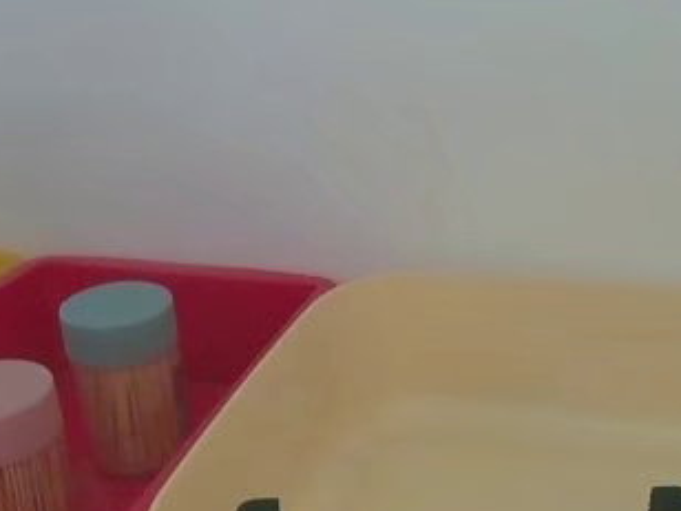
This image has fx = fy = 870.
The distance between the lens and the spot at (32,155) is 485 millimetres.
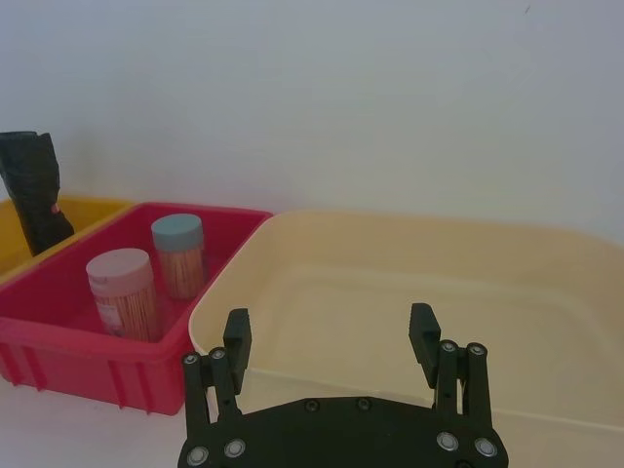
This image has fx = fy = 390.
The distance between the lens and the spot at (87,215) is 494 millimetres.
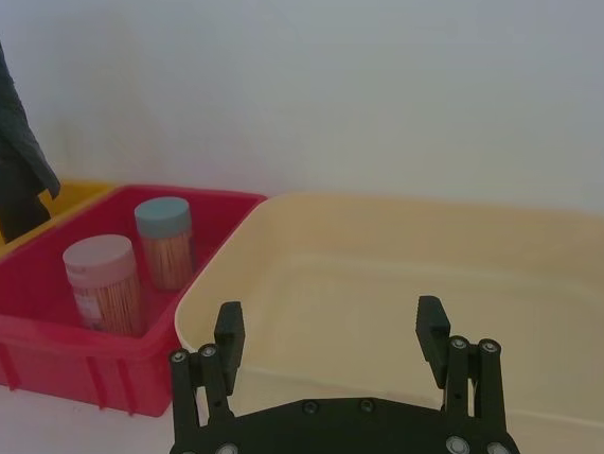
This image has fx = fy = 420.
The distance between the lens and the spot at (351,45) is 339 millimetres.
